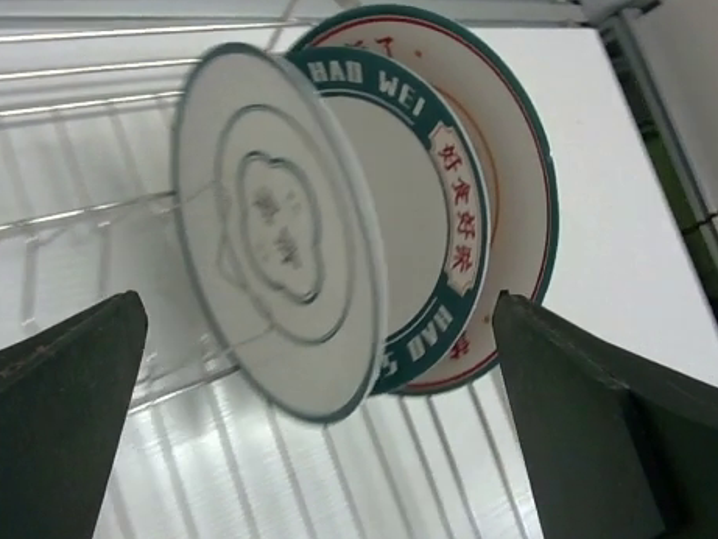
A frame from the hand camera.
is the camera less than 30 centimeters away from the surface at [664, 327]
no

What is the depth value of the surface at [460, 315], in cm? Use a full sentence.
The range from the camera to the surface at [460, 315] is 28.6 centimeters.

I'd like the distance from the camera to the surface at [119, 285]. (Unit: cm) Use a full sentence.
From where the picture was taken, the surface at [119, 285] is about 34.2 centimeters away.

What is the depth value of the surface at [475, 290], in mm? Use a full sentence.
The camera sees the surface at [475, 290] at a depth of 278 millimeters.

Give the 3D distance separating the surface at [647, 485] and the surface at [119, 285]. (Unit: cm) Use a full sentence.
A straight line from the surface at [647, 485] to the surface at [119, 285] would be 31.5 centimeters long.

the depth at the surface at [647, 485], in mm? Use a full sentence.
From the viewpoint of this photo, the surface at [647, 485] is 77 millimeters away.

